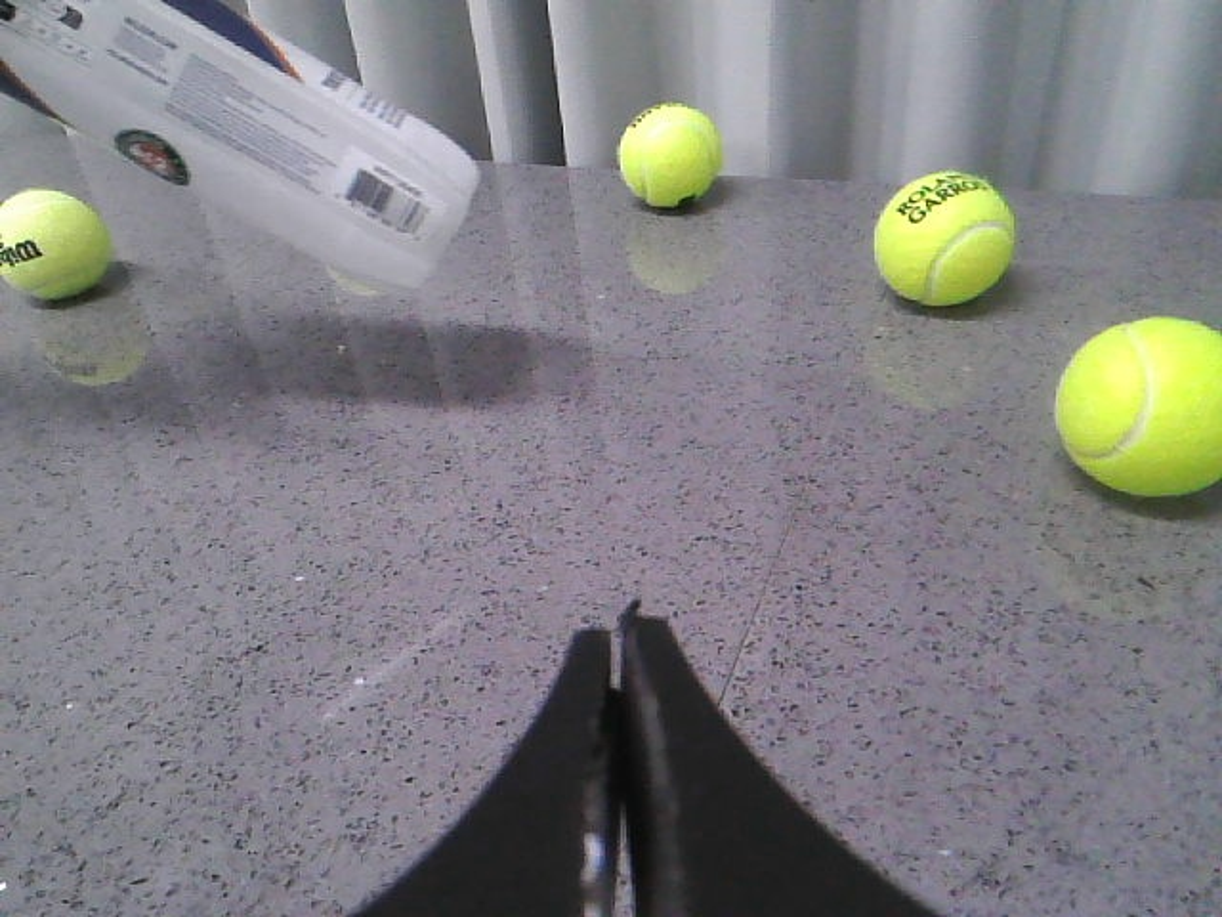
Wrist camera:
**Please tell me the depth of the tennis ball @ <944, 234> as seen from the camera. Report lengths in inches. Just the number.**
17.2

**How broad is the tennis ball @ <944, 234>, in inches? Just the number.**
2.5

